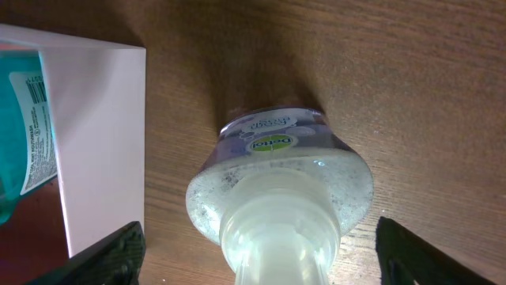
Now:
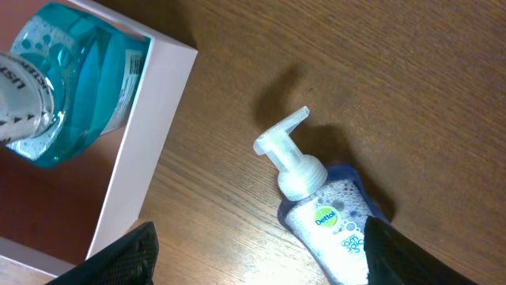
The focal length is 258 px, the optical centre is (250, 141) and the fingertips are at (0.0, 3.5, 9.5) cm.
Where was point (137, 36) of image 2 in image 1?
[23, 50]
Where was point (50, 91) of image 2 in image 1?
out of view
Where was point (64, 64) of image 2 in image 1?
out of view
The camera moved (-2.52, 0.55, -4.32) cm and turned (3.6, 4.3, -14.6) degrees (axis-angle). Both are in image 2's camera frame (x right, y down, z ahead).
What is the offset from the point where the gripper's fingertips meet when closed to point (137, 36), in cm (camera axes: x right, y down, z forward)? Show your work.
Same point in image 1: (23, 50)
Lens distortion: small
With the camera's turn undone = (23, 50) rotated by (-3.6, -4.3, 14.6) degrees = (24, 4)
Shift in x = 24 − 137 = -113 px
Pixels from centre = 24 − 250 = -226 px
Depth = (focal length × move right − pixels from centre × move ahead) / shift = (258 × (-2.52) − (-226) × (-4.32)) / (-113) = (-650.16 − 976.32) / (-113) = -1626.48 / (-113) = 14.4 cm
Right of the camera ≈ -6.4 cm
Down from the camera ≈ -6.0 cm
Offset = (right, down, depth) − fingertips = (-6.4, -6.0, 14.4) − (0.0, 3.5, 9.5) = (-6.4, -9.5, 4.9) cm
If I closed now, would that point be between the fingertips? no
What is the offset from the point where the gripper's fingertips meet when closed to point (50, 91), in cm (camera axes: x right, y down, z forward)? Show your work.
Same point in image 1: out of view, so can't triangulate
Depth ≈ 10.1 cm
Right of the camera = (x − centre x) × depth / focal length = (50 − 250) × 10.1 / 258 = -7.8 cm
Down from the camera = (y − centre y) × depth / focal length = (91 − 141) × 10.1 / 258 = -2.0 cm
Offset = (right, down, depth) − fingertips = (-7.8, -2.0, 10.1) − (0.0, 3.5, 9.5) = (-7.8, -5.5, 0.6) cm
If I closed now, would that point be between the fingertips? no
